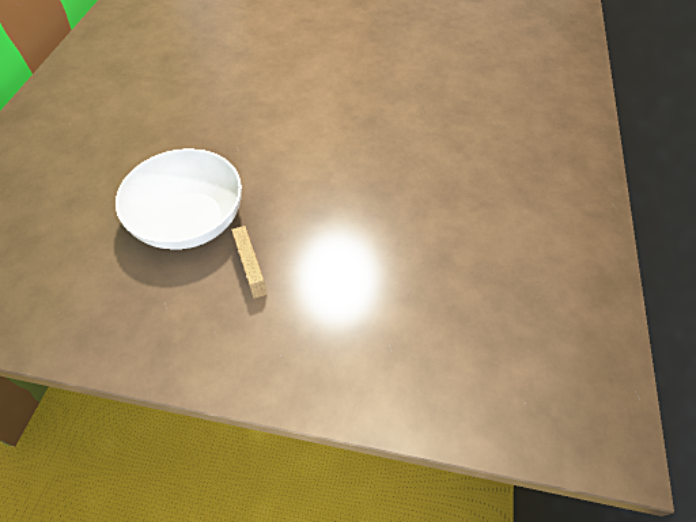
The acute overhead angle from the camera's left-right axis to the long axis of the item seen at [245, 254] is 69 degrees.
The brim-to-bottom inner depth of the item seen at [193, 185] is 5.9 cm.
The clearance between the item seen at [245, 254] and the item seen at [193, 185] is 0.9 cm.
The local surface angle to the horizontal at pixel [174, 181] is 44 degrees.
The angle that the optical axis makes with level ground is 56 degrees.
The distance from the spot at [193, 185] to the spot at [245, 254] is 19.7 cm.
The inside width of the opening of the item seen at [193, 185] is 17.9 cm.
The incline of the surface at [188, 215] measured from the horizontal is 0 degrees.
